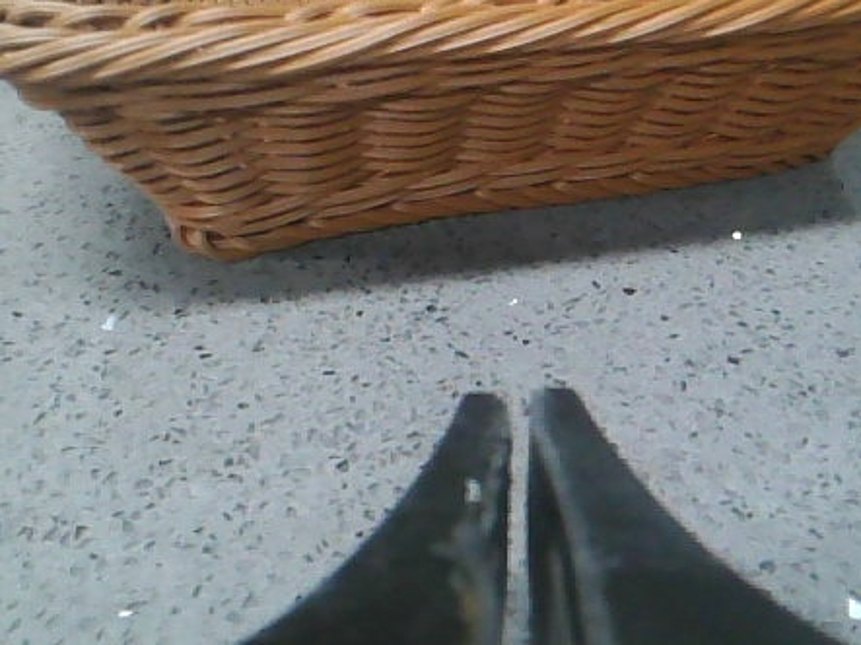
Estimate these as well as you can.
The horizontal and vertical correction to target the brown wicker basket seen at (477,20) is 5 millimeters left and 47 millimeters up.
